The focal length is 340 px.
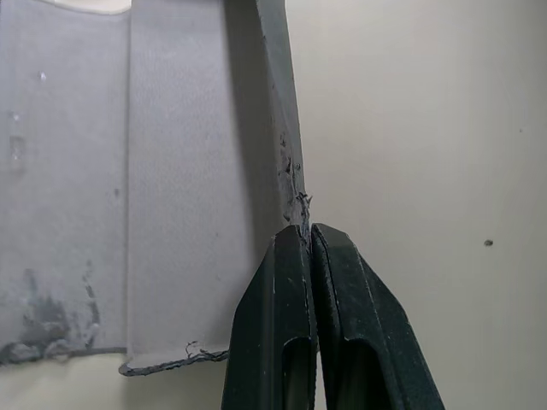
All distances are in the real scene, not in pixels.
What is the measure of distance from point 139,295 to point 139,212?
29 mm

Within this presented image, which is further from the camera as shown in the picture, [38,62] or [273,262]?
[38,62]

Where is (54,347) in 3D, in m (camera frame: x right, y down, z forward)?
(-0.071, 0.045, 0.108)

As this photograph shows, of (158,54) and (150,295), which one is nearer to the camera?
(150,295)

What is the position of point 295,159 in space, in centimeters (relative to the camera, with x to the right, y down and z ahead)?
(0.7, -1.5, 10.2)

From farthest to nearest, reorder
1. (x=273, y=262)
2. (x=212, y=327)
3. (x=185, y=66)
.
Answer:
(x=185, y=66) → (x=212, y=327) → (x=273, y=262)

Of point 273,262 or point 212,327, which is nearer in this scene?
point 273,262

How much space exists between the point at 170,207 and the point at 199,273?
26 mm

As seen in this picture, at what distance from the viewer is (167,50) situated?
0.455ft

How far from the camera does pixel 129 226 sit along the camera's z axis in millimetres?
117

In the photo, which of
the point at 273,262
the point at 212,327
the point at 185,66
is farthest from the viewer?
the point at 185,66

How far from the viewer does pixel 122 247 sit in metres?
0.115

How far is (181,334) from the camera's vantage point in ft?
0.339

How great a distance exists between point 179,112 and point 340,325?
0.103 m

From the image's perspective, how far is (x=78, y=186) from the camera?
0.125 metres

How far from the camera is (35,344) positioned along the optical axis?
0.358ft

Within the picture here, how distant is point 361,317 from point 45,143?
135mm

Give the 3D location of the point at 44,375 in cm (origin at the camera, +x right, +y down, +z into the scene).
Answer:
(-7.5, 5.5, 10.9)

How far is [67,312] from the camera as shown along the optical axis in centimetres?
11.0

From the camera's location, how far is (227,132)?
0.414 ft

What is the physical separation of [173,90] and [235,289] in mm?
81

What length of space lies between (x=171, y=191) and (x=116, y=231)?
0.023 m

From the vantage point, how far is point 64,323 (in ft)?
0.358
